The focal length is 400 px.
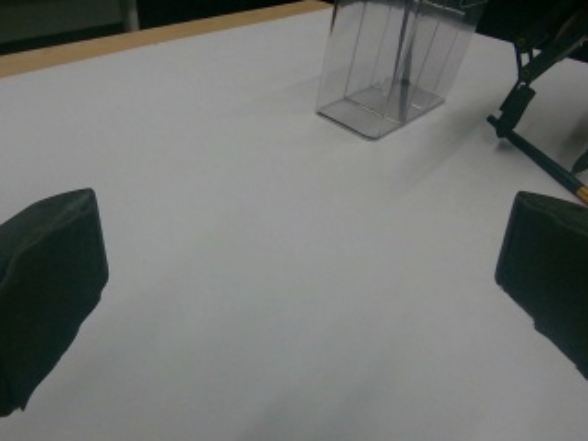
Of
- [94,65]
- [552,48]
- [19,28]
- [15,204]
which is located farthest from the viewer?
[19,28]

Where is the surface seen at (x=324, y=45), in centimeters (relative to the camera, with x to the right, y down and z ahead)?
(3.5, -20.4, 46.4)

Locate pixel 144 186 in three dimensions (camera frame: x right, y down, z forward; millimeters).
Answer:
(-88, -20, 230)

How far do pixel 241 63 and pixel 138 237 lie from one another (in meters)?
0.254

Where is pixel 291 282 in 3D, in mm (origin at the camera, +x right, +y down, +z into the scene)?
(-2, 29, 191)

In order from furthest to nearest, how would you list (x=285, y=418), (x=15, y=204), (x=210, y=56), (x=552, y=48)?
(x=210, y=56)
(x=552, y=48)
(x=15, y=204)
(x=285, y=418)

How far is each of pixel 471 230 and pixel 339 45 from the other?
15.6cm

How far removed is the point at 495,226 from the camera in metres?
0.244

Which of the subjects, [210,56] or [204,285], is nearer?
[204,285]

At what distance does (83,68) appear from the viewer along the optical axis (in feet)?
1.115

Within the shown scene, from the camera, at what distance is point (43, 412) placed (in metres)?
0.132

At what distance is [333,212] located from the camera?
0.772ft

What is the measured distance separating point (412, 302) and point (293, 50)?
0.339 metres

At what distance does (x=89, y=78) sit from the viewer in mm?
327

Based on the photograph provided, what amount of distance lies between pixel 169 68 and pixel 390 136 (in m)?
0.210

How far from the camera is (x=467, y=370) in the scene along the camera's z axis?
0.551ft

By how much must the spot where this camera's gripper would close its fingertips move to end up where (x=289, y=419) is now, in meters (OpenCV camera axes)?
(-0.001, 0.076, 0.035)

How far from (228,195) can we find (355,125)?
0.414 feet

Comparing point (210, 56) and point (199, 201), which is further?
point (210, 56)

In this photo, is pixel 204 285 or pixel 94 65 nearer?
pixel 204 285

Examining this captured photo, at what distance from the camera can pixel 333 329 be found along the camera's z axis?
0.174 metres

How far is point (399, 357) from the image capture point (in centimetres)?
16.8

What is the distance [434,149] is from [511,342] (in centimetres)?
16.7

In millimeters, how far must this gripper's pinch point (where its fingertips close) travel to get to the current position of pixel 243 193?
133

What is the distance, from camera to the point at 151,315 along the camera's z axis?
0.167 meters

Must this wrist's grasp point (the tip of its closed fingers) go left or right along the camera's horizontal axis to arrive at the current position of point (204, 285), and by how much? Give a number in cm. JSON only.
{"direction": "left", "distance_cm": 4.0}

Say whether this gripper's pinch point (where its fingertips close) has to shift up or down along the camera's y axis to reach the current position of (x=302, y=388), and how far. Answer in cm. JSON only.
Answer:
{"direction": "down", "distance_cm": 6.8}
